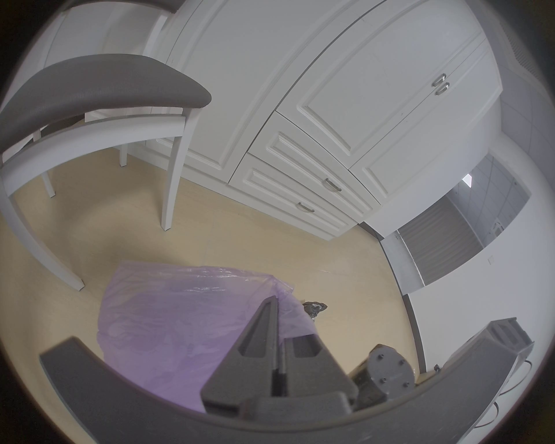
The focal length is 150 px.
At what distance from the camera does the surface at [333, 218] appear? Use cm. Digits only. 85.4
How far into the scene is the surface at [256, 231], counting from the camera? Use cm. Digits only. 70.3
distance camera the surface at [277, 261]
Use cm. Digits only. 67.2
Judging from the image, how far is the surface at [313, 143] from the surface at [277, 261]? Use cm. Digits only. 51.7
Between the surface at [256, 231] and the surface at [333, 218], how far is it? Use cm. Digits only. 45.9
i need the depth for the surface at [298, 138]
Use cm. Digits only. 50.0
